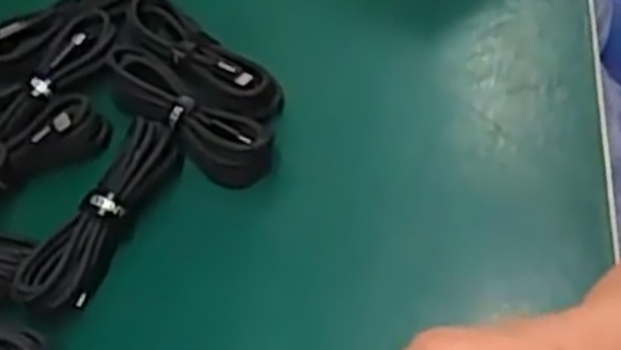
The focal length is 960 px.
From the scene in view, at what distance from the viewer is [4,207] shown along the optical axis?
20.00 inches

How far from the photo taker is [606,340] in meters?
0.312

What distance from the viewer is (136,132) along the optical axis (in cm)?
49.0

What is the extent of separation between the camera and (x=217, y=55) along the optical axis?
520 millimetres

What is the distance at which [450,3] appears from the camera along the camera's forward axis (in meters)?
0.539

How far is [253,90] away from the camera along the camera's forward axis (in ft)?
1.627

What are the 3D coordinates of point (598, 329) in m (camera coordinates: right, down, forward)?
(0.097, 0.052, 0.317)

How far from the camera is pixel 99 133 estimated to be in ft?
1.721

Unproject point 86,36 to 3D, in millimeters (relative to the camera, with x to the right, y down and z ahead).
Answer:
(-127, -78, 553)

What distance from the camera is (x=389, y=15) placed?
0.548 metres

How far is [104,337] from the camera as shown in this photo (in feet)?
1.540

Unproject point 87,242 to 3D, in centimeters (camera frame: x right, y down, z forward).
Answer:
(-10.9, 3.3, 47.5)
